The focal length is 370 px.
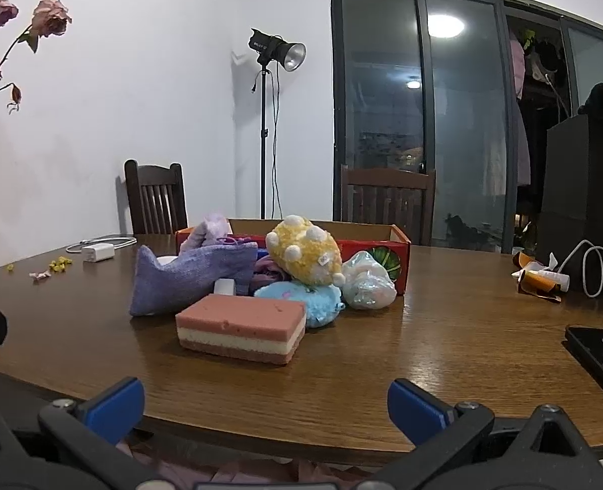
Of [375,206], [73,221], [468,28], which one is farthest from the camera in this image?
[468,28]

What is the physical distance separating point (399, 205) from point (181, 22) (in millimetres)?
1239

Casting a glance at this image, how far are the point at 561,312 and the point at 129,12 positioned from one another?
1419 millimetres

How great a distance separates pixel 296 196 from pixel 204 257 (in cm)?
189.0

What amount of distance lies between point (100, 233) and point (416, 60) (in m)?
2.072

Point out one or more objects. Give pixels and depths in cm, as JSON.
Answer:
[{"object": "red cardboard box", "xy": [397, 252], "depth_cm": 47.4}, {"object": "purple cloth", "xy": [191, 277], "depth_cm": 35.6}, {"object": "blue plush", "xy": [302, 302], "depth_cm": 33.4}, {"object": "pink-and-cream layered sponge", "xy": [241, 328], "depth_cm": 28.2}]

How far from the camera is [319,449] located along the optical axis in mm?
187

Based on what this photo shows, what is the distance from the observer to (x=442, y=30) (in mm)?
2025

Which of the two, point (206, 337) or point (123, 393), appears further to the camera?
point (206, 337)

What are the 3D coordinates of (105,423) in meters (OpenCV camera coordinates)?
(-0.056, 0.050, 0.088)

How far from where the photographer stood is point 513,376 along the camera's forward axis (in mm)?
261

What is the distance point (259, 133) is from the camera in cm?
218.4

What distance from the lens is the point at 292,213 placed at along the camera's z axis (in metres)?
2.242

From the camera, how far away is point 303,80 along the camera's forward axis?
210.9 centimetres

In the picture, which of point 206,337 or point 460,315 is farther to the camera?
point 460,315

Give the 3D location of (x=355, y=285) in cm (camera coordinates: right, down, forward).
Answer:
(5.9, 4.3, 40.0)

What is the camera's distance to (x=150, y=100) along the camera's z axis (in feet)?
4.039

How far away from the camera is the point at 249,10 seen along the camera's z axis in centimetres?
206.3
